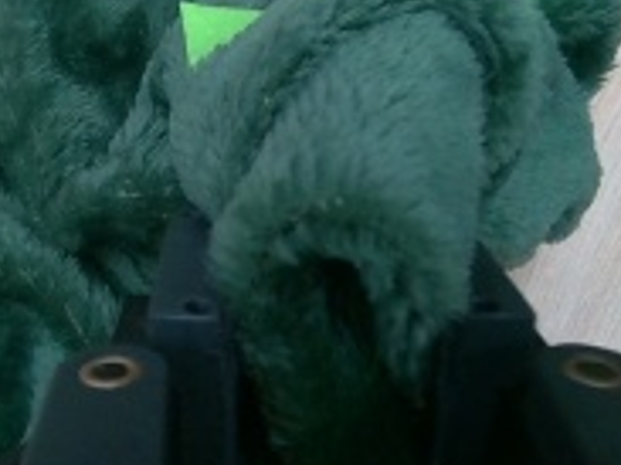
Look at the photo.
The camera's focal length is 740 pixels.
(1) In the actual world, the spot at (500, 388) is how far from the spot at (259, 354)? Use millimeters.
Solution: 26 mm
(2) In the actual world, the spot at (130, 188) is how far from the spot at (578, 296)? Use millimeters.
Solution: 117 mm
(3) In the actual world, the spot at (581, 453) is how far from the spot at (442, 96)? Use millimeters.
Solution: 37 mm
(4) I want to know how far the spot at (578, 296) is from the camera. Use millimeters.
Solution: 181 mm
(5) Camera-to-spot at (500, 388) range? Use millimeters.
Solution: 80 mm
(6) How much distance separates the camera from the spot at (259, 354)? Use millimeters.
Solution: 82 mm
